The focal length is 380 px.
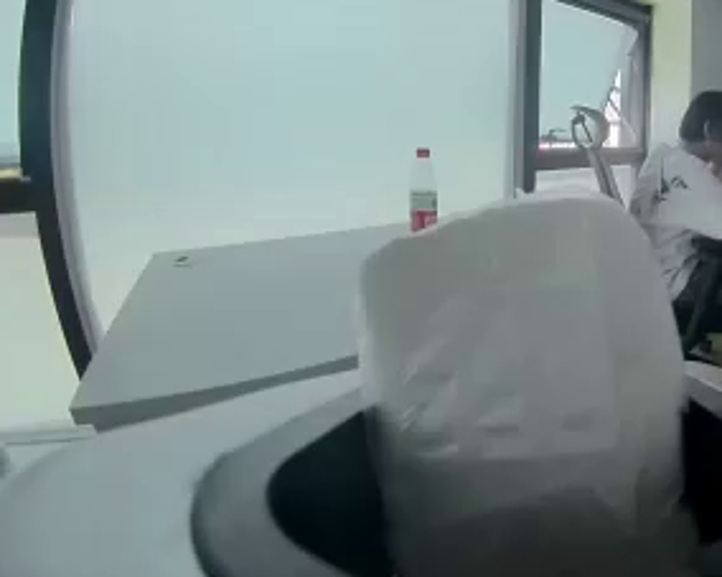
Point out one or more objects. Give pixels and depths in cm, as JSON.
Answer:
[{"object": "packet", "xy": [524, 425], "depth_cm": 7.8}]

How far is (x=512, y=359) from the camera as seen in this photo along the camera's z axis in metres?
0.079

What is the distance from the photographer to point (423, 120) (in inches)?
53.37

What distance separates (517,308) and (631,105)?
233.3cm

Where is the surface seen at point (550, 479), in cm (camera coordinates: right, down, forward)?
(3.6, 4.4, 7.6)

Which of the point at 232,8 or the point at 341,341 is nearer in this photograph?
the point at 341,341

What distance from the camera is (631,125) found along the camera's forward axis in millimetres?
1646

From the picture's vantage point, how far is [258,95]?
1.186 meters

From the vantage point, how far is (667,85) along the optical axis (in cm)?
136.0

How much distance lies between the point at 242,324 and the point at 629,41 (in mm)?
2281

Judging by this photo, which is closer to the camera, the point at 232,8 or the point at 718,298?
the point at 718,298

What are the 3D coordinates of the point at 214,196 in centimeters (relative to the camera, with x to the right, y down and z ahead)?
(-46.8, -26.4, 127.0)

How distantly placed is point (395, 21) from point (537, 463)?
4.849ft

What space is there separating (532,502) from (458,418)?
0.025m

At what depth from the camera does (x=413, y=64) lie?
1.266 meters

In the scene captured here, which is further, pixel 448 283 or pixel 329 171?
pixel 329 171

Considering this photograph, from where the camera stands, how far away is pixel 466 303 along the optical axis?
0.274 ft

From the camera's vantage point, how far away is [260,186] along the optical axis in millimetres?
1299
